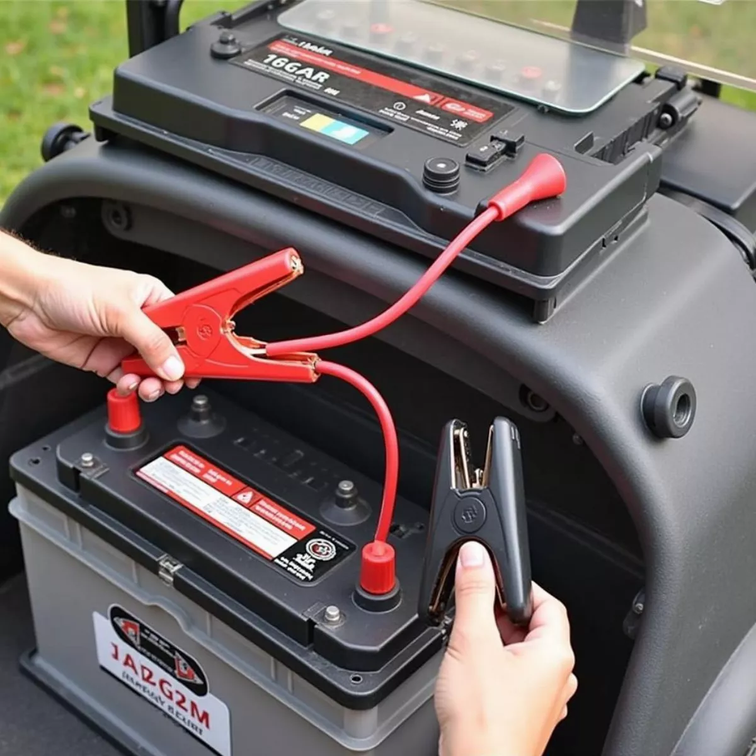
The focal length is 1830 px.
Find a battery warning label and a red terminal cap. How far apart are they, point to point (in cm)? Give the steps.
Battery warning label: at (378, 87), depth ≈ 153.9 cm
Red terminal cap: at (530, 186), depth ≈ 134.6 cm
Offset in the image plane ≈ 15.2 cm
Depth offset = 153.9 - 134.6 = 19.3 cm
Total distance = √(offset in the image plane² + depth offset²) = √(15.2² + 19.3²) = 24.6 cm
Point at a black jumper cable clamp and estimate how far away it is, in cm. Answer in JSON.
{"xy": [479, 520], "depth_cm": 128.1}
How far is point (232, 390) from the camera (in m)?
1.748
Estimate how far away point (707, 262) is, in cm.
142.7
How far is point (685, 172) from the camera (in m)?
1.563
